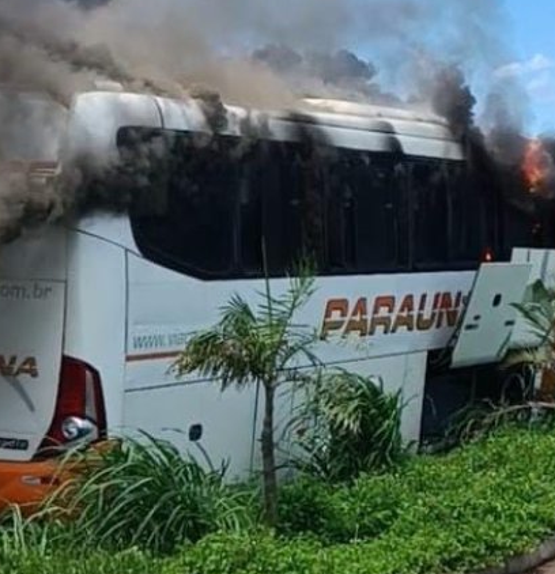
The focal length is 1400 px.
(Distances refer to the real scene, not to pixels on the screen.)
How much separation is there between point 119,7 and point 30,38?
4.41ft

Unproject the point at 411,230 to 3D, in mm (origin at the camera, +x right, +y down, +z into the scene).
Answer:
(1026, -432, 10707)

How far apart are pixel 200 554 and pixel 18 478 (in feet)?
5.47

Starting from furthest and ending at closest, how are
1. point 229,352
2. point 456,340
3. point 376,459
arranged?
1. point 456,340
2. point 376,459
3. point 229,352

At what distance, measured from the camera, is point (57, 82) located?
26.7 feet

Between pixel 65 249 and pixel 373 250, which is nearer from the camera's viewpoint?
pixel 65 249

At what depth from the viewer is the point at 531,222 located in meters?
12.4

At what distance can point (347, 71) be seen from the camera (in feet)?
38.2

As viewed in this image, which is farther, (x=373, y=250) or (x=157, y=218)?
(x=373, y=250)

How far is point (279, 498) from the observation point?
26.4 feet

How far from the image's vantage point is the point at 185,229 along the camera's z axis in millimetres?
8493

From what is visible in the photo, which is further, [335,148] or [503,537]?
[335,148]

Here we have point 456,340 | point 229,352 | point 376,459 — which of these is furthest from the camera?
point 456,340

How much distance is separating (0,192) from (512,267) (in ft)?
17.0

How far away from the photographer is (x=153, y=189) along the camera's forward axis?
26.8ft

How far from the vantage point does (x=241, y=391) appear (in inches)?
350

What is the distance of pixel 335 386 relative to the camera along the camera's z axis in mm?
8761

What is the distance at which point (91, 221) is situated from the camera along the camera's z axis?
7.81 meters

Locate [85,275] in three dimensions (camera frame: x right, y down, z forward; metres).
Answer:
(-1.06, -0.06, 7.78)

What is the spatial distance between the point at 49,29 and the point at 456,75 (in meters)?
4.14

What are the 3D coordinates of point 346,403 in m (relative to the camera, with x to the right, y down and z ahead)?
(0.43, 0.73, 8.79)

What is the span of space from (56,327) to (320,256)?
249cm

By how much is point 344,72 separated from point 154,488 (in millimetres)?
5232
